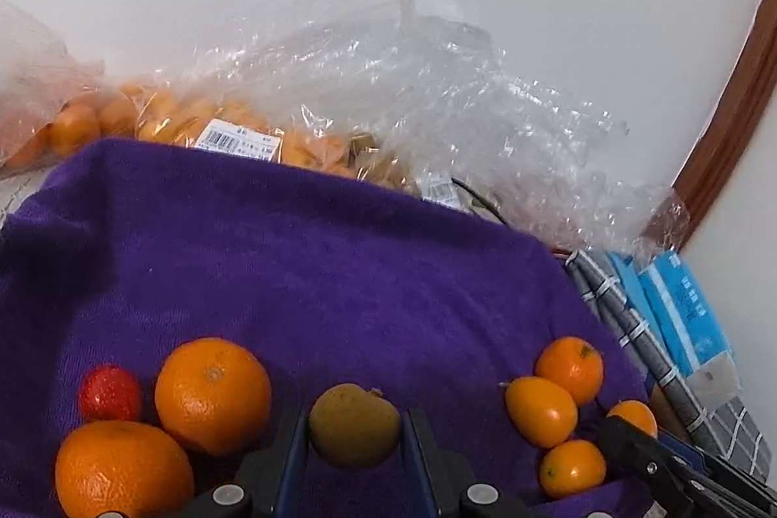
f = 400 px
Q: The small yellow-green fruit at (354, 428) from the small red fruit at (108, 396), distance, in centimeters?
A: Looks like 7.8 centimeters.
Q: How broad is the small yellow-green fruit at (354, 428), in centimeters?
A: Around 2.6 centimeters, I'd say.
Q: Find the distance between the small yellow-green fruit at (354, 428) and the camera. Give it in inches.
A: I'd say 4.2 inches.
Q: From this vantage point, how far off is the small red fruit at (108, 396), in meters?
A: Maybe 0.107 meters.
